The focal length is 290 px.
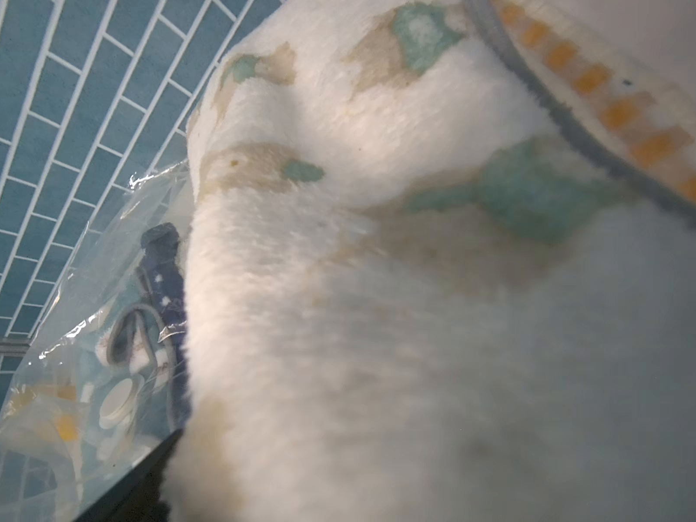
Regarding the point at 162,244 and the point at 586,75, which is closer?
the point at 586,75

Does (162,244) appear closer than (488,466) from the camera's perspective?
No

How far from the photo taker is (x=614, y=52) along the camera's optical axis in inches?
7.07

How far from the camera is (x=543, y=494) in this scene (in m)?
0.07

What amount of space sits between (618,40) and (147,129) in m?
0.57

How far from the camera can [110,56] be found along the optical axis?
0.38m

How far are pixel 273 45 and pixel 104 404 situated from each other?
0.38 meters

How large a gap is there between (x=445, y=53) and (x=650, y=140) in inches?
4.47

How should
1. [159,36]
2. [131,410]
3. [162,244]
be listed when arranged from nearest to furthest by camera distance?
1. [131,410]
2. [162,244]
3. [159,36]

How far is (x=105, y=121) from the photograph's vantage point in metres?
0.43

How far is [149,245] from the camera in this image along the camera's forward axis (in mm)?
342

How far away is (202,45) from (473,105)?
45.2cm

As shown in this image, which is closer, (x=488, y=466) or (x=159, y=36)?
(x=488, y=466)

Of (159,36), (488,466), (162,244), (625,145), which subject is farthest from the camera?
(159,36)

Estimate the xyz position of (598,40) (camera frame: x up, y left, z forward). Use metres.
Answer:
(0.120, -0.146, 0.185)

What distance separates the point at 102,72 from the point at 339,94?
1.489 ft

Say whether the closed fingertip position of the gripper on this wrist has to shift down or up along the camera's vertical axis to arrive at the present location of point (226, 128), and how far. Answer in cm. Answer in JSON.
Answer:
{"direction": "up", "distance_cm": 11.5}

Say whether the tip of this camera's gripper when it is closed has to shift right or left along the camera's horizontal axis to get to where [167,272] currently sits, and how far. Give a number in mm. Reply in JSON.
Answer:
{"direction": "left", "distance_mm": 199}

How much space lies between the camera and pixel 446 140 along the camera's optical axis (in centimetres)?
11.2

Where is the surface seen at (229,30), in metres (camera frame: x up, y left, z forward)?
(0.301, 0.168, 0.407)

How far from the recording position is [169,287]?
31.0 centimetres

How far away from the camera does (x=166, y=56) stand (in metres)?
0.40

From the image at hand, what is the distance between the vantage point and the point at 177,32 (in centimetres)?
38.8

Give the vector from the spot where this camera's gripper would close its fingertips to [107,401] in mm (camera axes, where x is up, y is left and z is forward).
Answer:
(-96, 267, 216)

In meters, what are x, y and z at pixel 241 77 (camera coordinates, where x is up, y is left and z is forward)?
(0.103, 0.065, 0.175)

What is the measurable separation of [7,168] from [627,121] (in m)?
0.73

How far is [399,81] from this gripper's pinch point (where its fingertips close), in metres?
0.14
